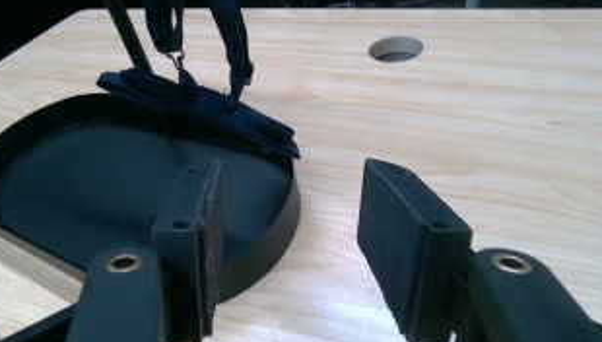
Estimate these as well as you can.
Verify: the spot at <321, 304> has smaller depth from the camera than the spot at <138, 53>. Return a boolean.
true
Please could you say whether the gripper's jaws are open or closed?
The gripper's jaws are open, with a gap between them.
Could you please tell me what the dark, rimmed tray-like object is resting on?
A light wood-grain tabletop
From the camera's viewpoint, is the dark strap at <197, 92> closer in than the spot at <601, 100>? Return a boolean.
true
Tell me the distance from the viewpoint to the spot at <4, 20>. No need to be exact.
111 cm
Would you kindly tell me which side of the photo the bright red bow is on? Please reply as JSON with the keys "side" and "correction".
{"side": "left", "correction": "The bow is dark blue, not bright red."}
